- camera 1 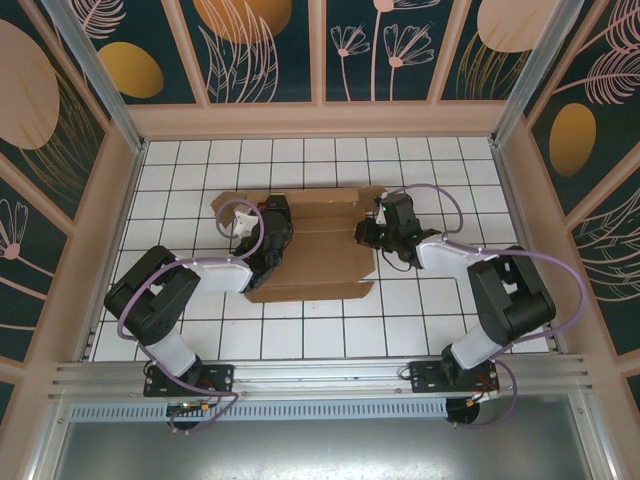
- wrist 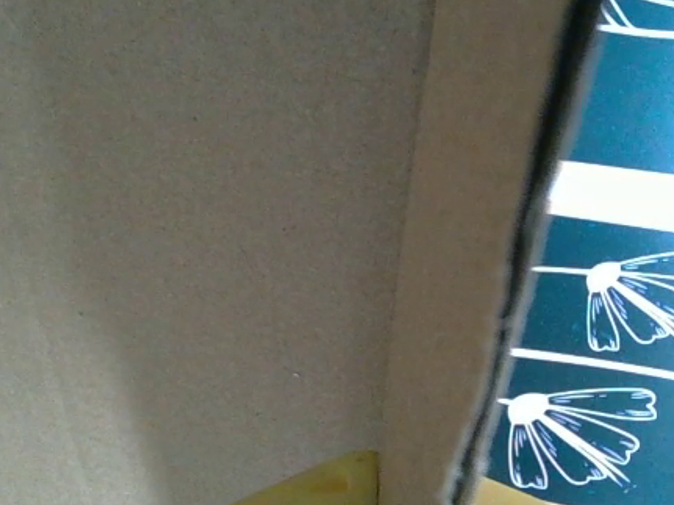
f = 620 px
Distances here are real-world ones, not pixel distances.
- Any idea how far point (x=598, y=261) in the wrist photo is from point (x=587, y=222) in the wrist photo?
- ~35 millimetres.
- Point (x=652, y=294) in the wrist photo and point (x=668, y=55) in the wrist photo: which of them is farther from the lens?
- Point (x=652, y=294) in the wrist photo.
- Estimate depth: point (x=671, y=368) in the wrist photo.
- ~496 millimetres.
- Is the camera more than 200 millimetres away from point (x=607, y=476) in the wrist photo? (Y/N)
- Y.
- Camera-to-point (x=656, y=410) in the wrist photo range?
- ~519 millimetres.
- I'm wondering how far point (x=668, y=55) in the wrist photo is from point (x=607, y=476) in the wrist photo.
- ~383 millimetres.
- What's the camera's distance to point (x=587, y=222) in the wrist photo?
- ~455 millimetres.
